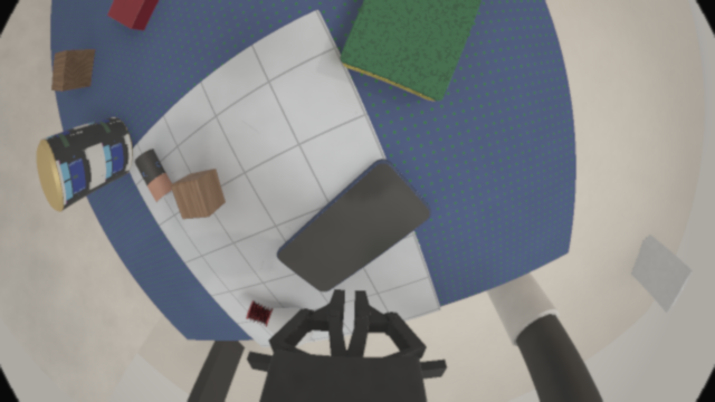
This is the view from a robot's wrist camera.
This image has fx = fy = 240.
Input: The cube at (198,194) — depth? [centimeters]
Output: 17.4 cm
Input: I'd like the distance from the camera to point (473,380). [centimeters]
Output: 189.6 cm
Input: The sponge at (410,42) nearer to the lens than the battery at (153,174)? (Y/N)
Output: Y
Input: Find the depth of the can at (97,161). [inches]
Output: 5.5 in
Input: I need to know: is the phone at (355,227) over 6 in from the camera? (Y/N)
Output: Y
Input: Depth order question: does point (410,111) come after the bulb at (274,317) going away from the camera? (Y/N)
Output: N
